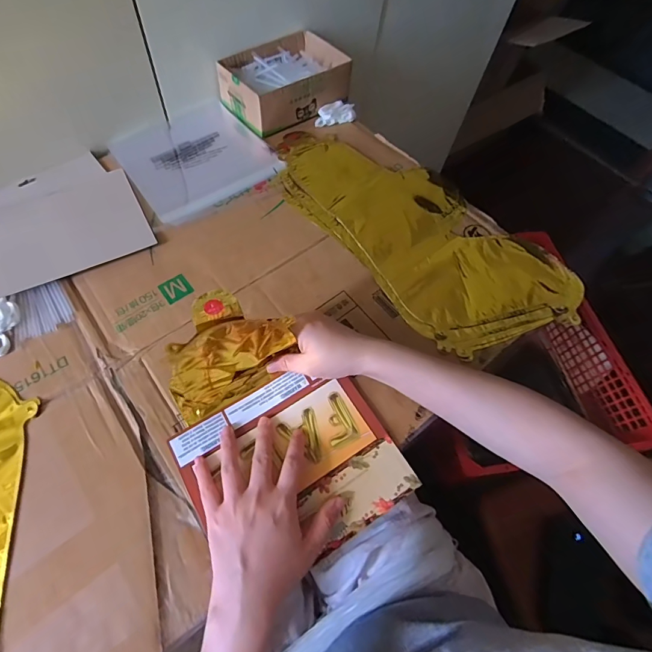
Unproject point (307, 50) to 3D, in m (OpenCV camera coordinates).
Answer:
(-0.032, -0.478, 0.652)

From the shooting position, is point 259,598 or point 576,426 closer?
point 259,598

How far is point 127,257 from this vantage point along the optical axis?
48.0cm

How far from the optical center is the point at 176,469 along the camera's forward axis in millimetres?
385

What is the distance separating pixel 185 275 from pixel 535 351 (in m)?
0.589

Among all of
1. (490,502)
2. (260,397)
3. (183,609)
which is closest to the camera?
(183,609)

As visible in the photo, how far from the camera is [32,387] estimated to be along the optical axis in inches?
15.75

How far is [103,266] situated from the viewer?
1.547 ft

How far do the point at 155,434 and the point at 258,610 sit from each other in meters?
0.179

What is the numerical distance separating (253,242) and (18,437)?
1.074ft

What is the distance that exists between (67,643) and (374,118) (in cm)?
133.5

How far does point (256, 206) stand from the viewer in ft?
1.767

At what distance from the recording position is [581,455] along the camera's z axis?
36.1cm

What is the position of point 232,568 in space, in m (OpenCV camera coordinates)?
(-0.074, 0.187, 0.322)

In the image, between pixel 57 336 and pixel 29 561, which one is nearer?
pixel 29 561

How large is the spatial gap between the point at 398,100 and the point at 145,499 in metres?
1.290

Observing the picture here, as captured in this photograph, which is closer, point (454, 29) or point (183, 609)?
point (183, 609)

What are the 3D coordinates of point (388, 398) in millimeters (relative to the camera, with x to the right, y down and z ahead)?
(65, 75, 442)

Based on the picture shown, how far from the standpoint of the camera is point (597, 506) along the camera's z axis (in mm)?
348

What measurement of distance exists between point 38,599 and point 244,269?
361 millimetres

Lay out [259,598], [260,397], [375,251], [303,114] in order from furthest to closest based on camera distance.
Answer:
[303,114]
[375,251]
[260,397]
[259,598]

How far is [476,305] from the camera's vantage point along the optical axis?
1.644 feet

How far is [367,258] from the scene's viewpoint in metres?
0.513
